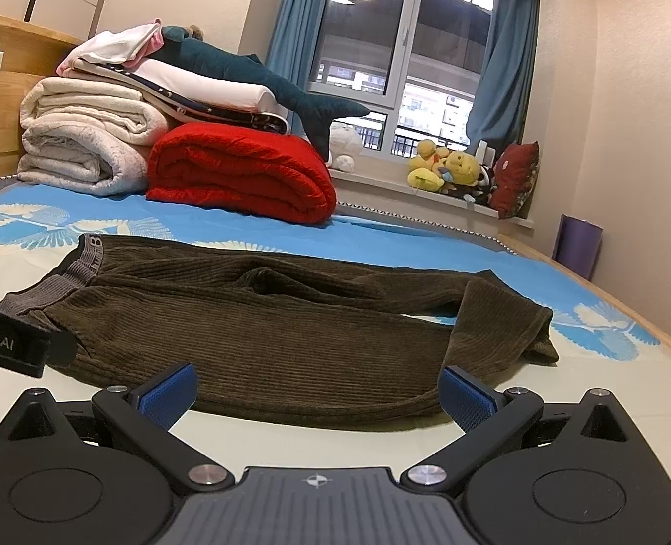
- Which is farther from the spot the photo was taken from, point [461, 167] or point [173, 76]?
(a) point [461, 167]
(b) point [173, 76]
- a
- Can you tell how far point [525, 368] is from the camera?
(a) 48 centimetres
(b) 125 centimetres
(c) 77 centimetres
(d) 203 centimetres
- a
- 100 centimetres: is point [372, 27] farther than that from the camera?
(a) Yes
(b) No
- a
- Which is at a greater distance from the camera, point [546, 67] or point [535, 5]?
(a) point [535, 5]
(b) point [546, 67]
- a
